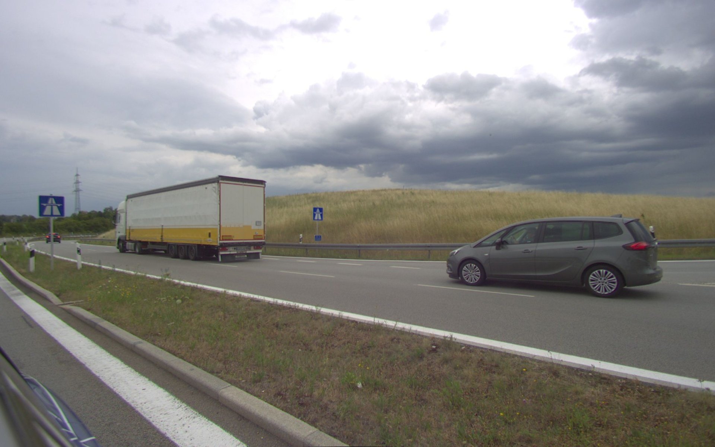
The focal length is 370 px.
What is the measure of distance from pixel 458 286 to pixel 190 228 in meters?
15.0

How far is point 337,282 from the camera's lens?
10.4m

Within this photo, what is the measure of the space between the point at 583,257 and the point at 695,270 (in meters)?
1.69

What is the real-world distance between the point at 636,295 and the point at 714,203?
1015 inches

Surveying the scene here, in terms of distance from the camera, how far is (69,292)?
9.03m

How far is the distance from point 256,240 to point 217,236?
178 centimetres

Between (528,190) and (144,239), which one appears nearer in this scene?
(144,239)

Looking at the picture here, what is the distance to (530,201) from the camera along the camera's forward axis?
34.2 meters

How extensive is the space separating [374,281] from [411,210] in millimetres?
23462

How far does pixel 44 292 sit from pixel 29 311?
2258 mm

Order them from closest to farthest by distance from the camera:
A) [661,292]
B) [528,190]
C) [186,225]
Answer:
[661,292] < [186,225] < [528,190]

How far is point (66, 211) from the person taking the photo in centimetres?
1514

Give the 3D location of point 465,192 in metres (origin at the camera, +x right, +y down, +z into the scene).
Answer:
(13.30, -3.40, 43.47)

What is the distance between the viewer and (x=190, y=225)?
19.3 metres

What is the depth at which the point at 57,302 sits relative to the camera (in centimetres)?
771

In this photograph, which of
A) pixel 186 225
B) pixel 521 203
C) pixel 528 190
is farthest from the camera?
pixel 528 190

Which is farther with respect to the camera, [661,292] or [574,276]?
[574,276]

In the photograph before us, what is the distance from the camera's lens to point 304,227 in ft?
110

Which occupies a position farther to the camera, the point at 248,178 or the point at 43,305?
the point at 248,178

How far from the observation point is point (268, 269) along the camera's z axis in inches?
593

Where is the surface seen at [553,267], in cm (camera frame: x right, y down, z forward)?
(431, 94, 795)

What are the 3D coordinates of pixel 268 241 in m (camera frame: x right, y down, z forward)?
(-4.13, 0.94, 18.38)

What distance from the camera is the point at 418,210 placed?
107 feet
